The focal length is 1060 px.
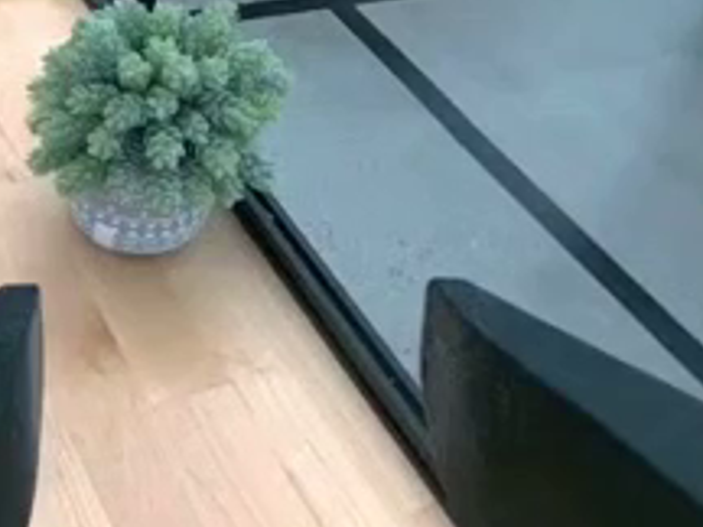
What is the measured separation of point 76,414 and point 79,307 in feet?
0.237

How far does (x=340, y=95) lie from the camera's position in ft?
7.426

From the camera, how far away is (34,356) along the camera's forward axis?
92 millimetres

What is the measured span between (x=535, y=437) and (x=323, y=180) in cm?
197.3

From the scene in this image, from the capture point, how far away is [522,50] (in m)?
2.574

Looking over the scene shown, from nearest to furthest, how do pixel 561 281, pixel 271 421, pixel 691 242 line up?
pixel 271 421
pixel 561 281
pixel 691 242

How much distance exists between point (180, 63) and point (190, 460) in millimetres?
204

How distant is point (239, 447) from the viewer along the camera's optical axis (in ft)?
1.802

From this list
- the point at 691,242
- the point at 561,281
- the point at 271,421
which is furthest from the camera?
the point at 691,242

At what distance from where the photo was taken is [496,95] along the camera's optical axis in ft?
7.864

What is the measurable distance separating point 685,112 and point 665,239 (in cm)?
48.0

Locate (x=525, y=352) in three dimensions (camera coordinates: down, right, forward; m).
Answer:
(0.007, 0.013, 0.092)

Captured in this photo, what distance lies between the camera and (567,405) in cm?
8.3

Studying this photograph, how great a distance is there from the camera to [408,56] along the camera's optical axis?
2.440 meters

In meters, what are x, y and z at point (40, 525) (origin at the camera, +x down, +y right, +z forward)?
(0.122, -0.146, 0.488)

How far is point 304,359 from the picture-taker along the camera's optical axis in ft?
1.969

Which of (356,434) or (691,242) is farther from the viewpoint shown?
(691,242)

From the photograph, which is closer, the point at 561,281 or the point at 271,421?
the point at 271,421

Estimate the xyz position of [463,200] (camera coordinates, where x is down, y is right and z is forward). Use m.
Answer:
(-0.127, 0.202, 2.113)

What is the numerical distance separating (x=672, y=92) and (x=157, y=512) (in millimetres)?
2271

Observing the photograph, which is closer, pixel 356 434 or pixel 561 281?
pixel 356 434

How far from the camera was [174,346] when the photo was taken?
0.584 m

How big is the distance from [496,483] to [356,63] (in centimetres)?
232.4
